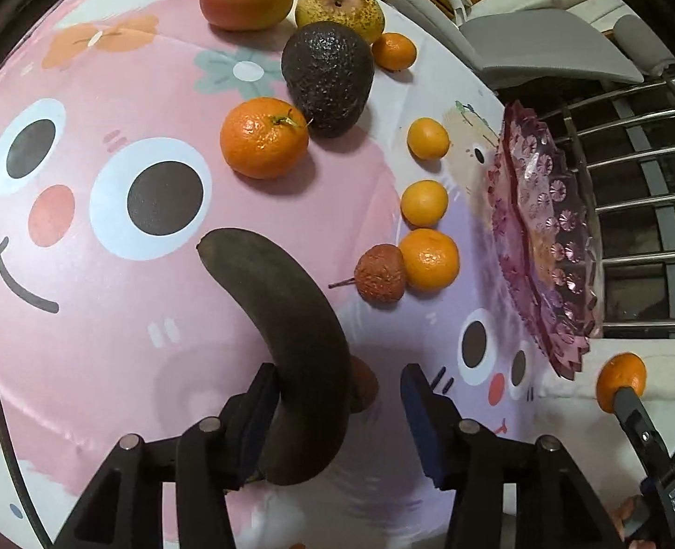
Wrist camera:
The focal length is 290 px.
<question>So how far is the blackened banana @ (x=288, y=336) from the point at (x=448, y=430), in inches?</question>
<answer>2.5</answer>
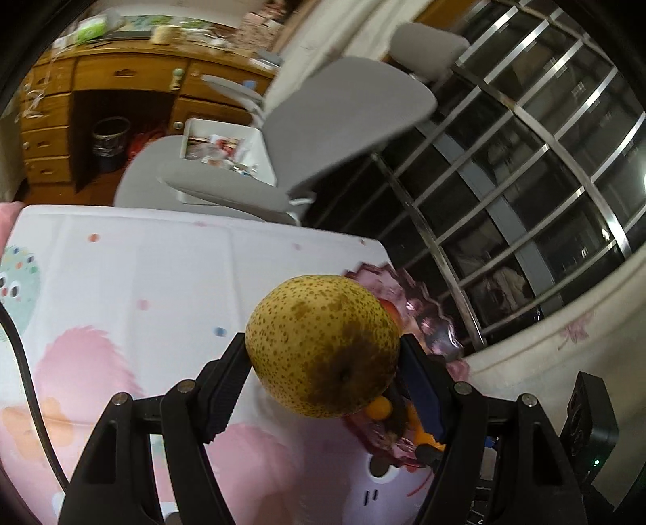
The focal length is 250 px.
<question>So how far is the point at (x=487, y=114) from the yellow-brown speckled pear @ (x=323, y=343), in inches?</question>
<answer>24.8</answer>
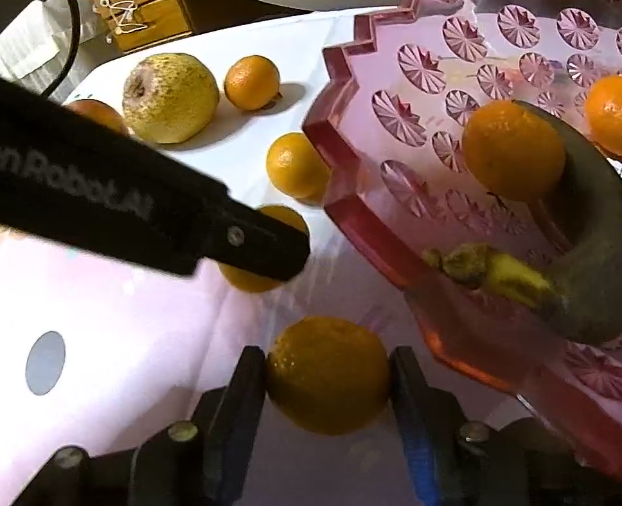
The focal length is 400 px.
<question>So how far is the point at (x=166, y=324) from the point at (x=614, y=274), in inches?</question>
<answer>7.2</answer>
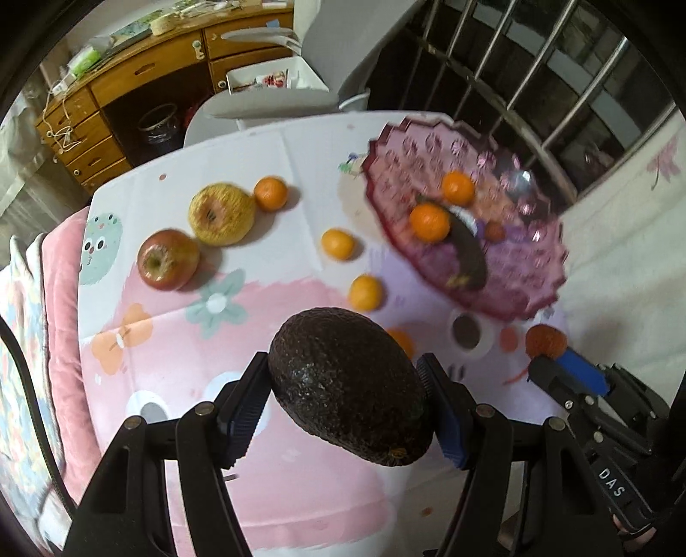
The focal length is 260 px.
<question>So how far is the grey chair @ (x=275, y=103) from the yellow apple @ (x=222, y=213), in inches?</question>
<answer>9.8</answer>
